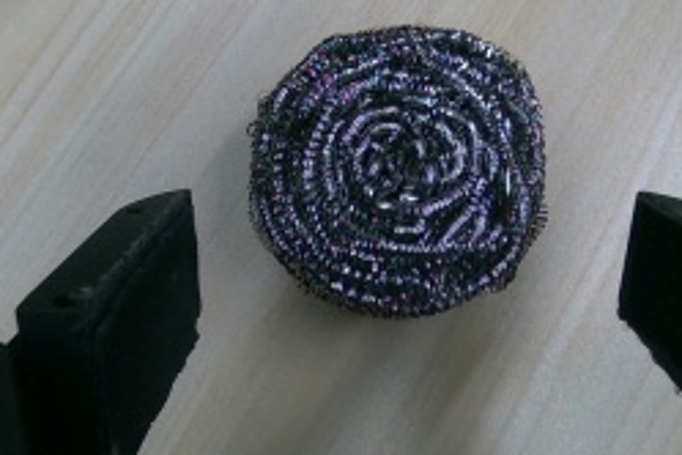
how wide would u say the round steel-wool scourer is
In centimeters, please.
5.4 centimeters.
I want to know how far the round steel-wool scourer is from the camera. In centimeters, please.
10.5 centimeters.
